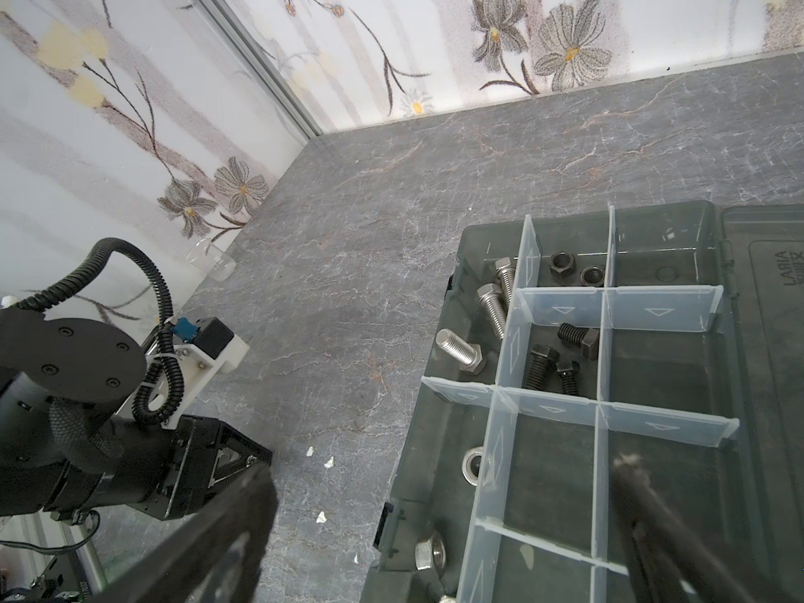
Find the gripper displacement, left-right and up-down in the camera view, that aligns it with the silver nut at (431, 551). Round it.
left 0 cm; down 15 cm

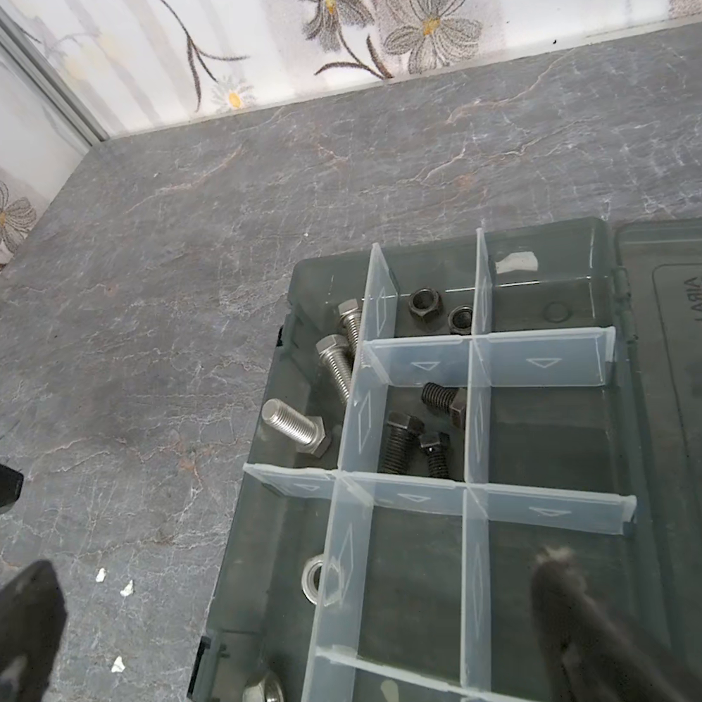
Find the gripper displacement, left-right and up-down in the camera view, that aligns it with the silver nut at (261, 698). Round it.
left 1 cm; down 17 cm

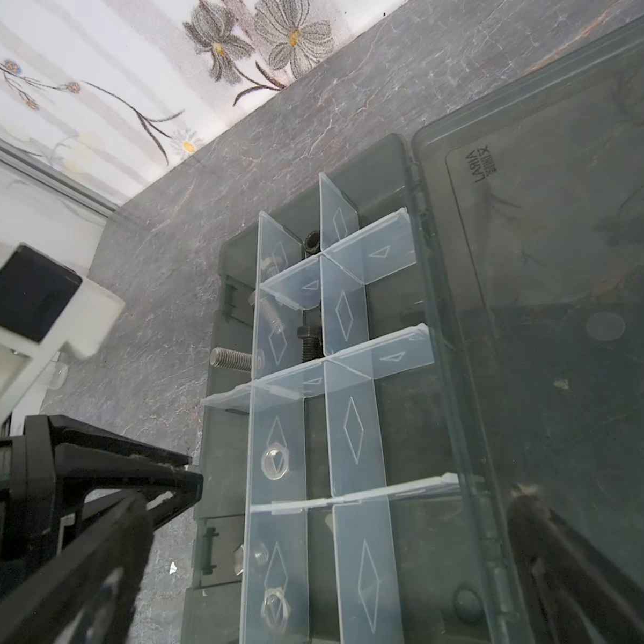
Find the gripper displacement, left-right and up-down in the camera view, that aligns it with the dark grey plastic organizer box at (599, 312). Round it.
right 14 cm; up 0 cm

